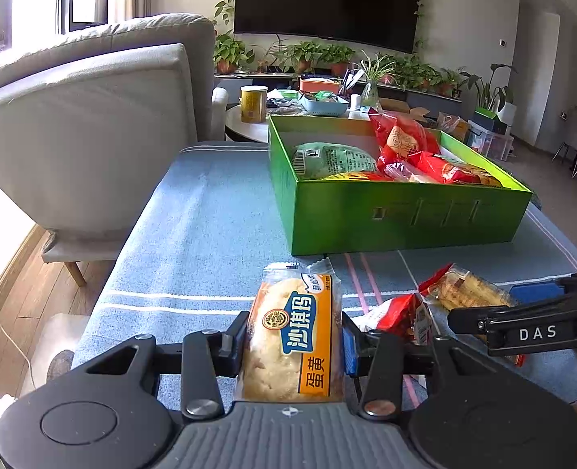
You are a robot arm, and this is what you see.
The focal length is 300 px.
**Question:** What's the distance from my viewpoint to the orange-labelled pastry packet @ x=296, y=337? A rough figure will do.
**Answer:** Estimated at 4 inches.

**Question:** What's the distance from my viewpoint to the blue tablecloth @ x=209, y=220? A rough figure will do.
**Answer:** Estimated at 12 inches.

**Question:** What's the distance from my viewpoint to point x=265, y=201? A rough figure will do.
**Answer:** Estimated at 13 inches.

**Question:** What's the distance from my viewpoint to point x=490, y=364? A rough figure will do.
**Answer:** Estimated at 3 inches.

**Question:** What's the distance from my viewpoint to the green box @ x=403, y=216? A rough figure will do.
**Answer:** Estimated at 10 inches.

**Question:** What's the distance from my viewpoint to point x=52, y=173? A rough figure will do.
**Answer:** Estimated at 20 inches.

